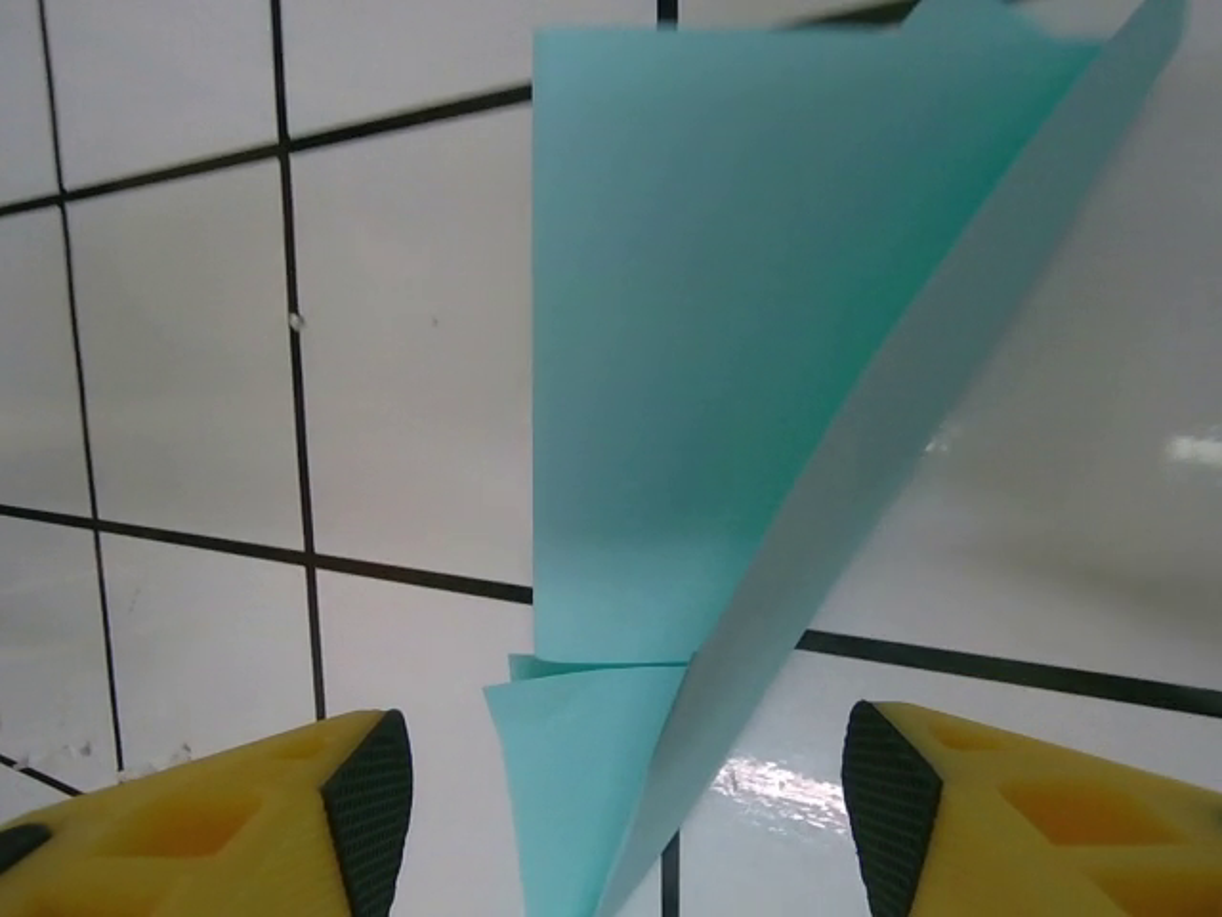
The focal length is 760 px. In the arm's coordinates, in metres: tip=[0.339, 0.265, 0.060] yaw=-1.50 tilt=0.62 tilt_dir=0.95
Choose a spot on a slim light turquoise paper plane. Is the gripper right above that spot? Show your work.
Slim light turquoise paper plane: at (795, 228)
Where the gripper would land: (756, 637)
Offset right in the image ≈ 0.009 m
Offset up in the image ≈ 0.070 m
Image right, in the arm's axes = (cos(yaw), sin(yaw)) = (cos(-1.50), sin(-1.50)) = (0.071, -0.997)
Image up, in the arm's axes = (-sin(yaw), cos(yaw)) = (0.997, 0.071)
Move = offset right × image right + offset up × image up = 0.009 × (0.071, -0.997) + 0.070 × (0.997, 0.071) = (0.070, -0.004) m
Goal = tip + move = (0.339, 0.265) + (0.070, -0.004) = (0.409, 0.261) m
Length of the move = √(0.070² + (-0.004)²) = 0.070 m
Lined up (within 0.02 m)? 0.070 ≥ 0.02, so no
